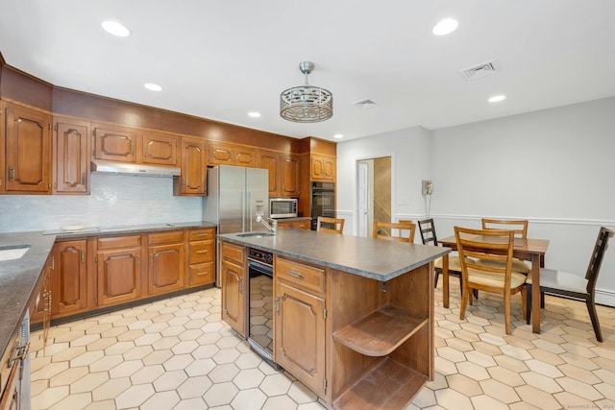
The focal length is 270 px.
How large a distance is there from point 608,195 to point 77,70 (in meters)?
5.75

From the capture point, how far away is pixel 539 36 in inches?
75.3

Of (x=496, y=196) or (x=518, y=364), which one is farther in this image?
(x=496, y=196)

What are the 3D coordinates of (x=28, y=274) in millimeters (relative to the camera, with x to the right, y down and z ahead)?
(-1455, 361, 1404)

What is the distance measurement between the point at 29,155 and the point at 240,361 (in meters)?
2.76

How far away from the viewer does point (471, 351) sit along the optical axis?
7.20 feet

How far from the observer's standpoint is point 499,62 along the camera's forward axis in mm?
2293

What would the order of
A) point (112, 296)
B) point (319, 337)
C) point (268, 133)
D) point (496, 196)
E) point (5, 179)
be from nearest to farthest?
point (319, 337) → point (5, 179) → point (112, 296) → point (496, 196) → point (268, 133)

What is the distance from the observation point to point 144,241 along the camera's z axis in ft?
10.2

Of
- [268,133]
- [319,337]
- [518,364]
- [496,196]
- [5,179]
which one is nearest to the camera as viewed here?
[319,337]

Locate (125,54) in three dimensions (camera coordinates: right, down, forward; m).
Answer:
(-1.46, -1.21, 2.16)

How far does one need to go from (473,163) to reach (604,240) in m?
2.15

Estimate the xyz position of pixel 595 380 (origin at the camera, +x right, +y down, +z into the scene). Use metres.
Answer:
(1.96, 1.20, 1.84)

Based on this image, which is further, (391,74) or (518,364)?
(391,74)

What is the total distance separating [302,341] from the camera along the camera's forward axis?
1687mm

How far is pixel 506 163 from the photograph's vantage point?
12.6 ft

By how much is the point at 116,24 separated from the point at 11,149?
169 centimetres

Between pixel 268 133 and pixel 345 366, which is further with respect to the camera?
pixel 268 133

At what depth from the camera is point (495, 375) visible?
1.90 meters

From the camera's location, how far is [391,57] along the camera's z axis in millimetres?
2203

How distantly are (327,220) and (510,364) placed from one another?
1.99 metres

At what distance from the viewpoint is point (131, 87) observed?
2.80 metres

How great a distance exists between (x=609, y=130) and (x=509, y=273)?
2389 mm
